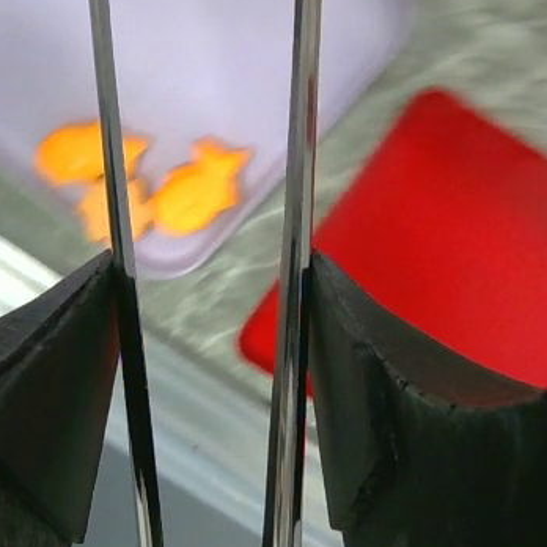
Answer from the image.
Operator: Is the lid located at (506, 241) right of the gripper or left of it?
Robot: right
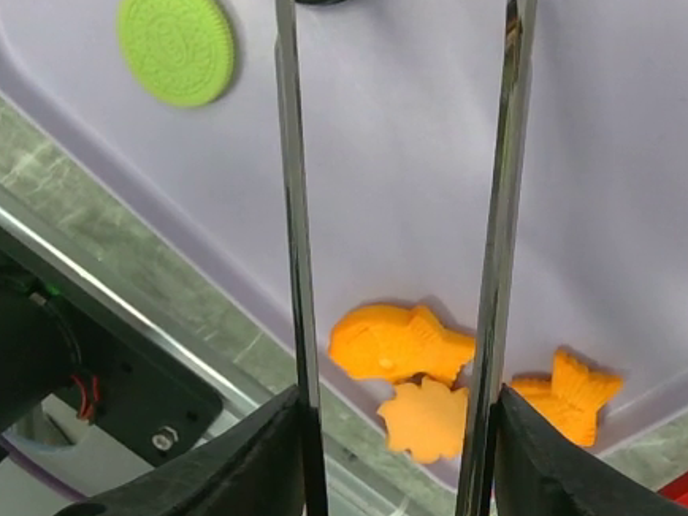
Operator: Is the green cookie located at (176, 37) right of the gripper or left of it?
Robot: left
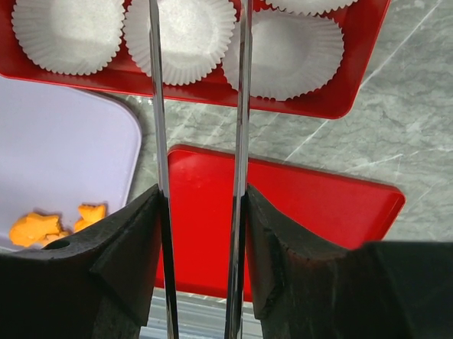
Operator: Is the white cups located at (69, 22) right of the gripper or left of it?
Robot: left
